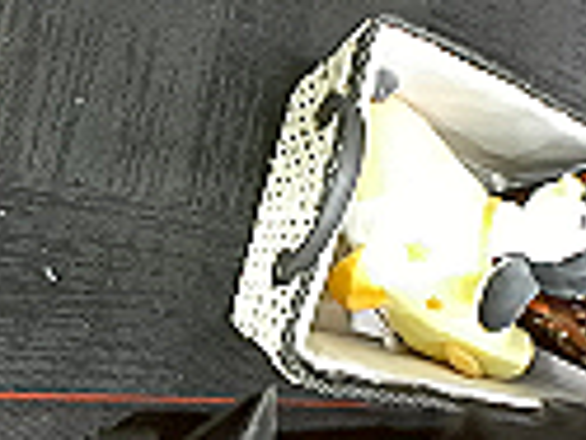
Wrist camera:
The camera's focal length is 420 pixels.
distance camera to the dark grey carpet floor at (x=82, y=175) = 407 millimeters
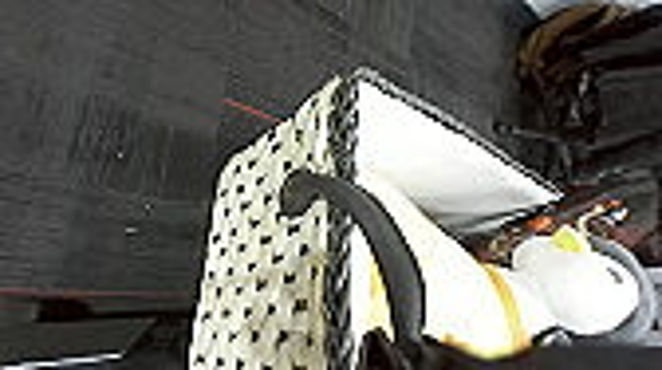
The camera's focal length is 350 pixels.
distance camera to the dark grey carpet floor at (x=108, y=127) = 674 millimeters
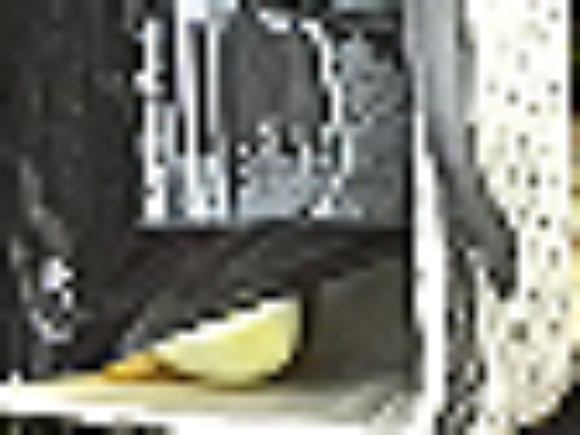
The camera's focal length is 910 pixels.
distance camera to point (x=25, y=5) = 239 millimeters
